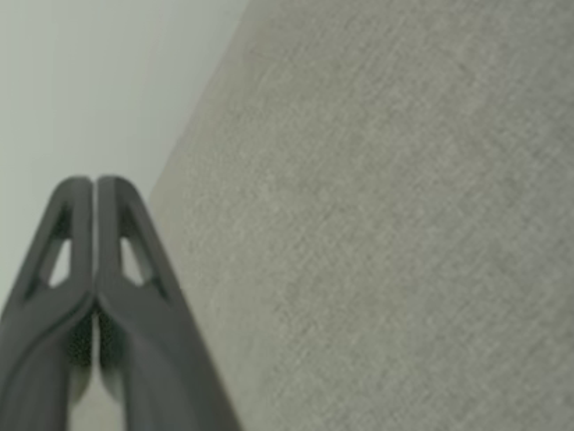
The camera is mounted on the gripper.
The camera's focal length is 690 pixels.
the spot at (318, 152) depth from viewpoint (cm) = 28.4
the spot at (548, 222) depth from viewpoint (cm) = 19.2
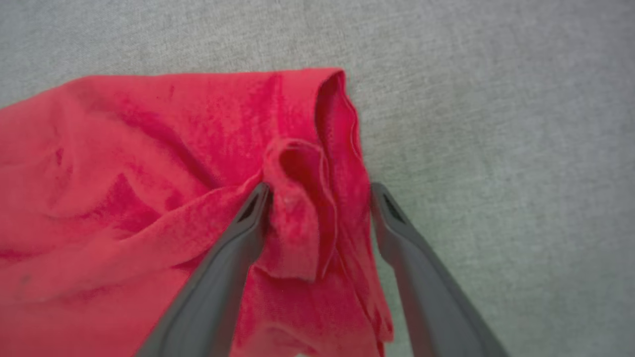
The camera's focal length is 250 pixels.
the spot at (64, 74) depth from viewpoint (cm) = 12.4
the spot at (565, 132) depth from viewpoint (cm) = 9.6
